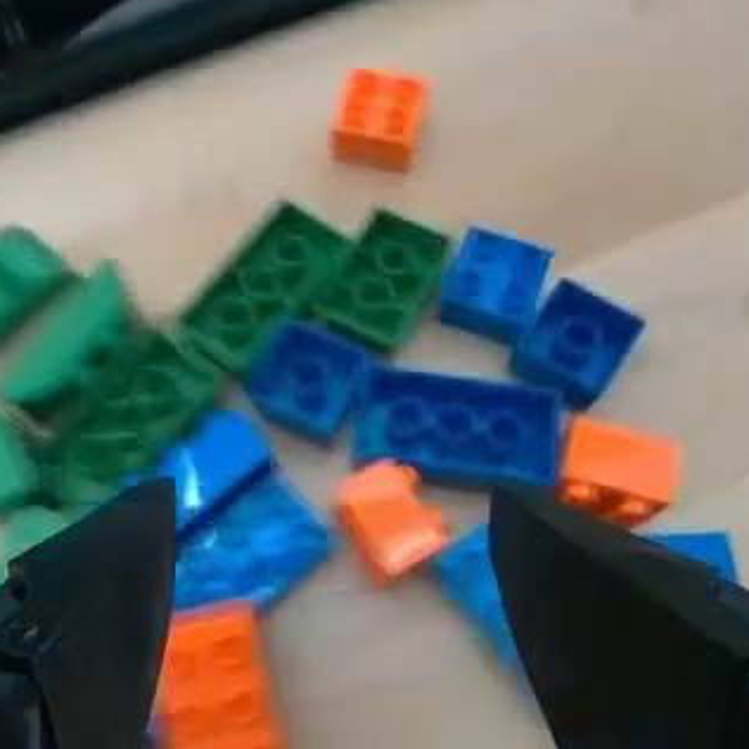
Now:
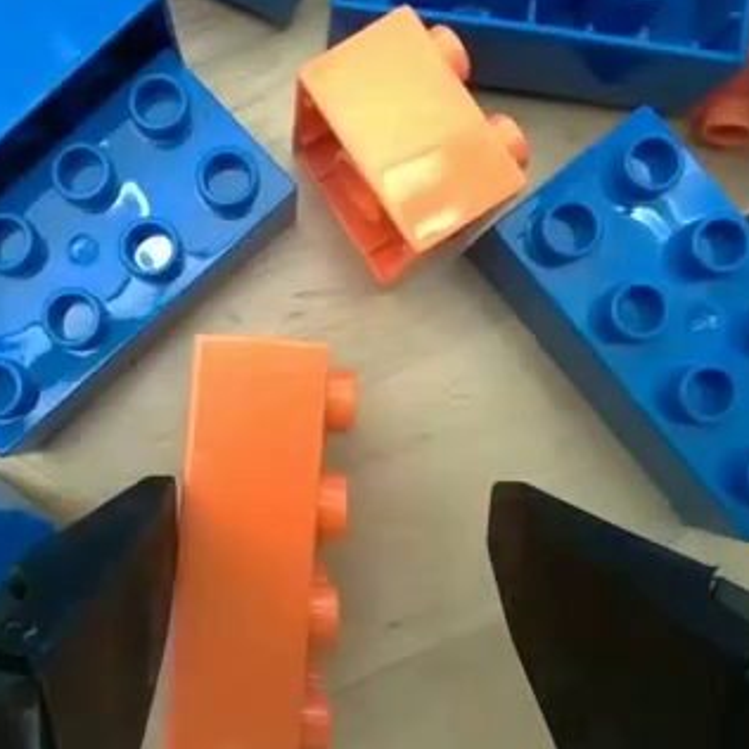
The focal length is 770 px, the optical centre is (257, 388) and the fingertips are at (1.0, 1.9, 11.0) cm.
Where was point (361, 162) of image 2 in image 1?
[367, 531]
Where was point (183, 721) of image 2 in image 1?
out of view
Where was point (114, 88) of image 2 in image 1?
[246, 490]
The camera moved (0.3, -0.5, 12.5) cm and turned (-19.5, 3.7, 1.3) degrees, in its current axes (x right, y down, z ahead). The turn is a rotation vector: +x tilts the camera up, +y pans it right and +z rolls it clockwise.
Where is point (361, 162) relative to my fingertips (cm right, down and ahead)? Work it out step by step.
In image 1: (367, 531)
Lens distortion: small
Without the rotation = (367, 531) rotated by (19.5, -3.7, -1.3) degrees = (316, 264)
Disparity in y = 264 - 162 = 102 px
Pixels from centre = 264 - 388 = -124 px
Depth = (focal length · move down - pixels from centre · move ahead) / disparity = (770 · (-0.5) - (-124) · 12.5) / 102 = (-385 - (-1550)) / 102 = 1165 / 102 = 11.4 cm
Right of the camera = (x - centre x) · depth / focal length = (361 - 257) · 11.4 / 770 = 1.5 cm
Down from the camera = (y - centre y) · depth / focal length = (162 - 388) · 11.4 / 770 = -3.3 cm
From the fingertips = (right, down, depth) - fingertips = (1.5, -3.3, 11.4) - (1.0, 1.9, 11.0) = (0.5, -5.2, 0.4) cm
Between the fingers? no
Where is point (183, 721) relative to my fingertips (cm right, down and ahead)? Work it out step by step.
In image 1: out of view, so can't triangulate
Depth ≈ 11.0 cm
Right of the camera = (x - centre x) · depth / focal length = (183 - 257) · 11.0 / 770 = -1.1 cm
Down from the camera = (y - centre y) · depth / focal length = (721 - 388) · 11.0 / 770 = 4.8 cm
From the fingertips = (right, down, depth) - fingertips = (-1.1, 4.8, 11.0) - (1.0, 1.9, 11.0) = (-2.1, 2.9, 0.0) cm
Between the fingers? no
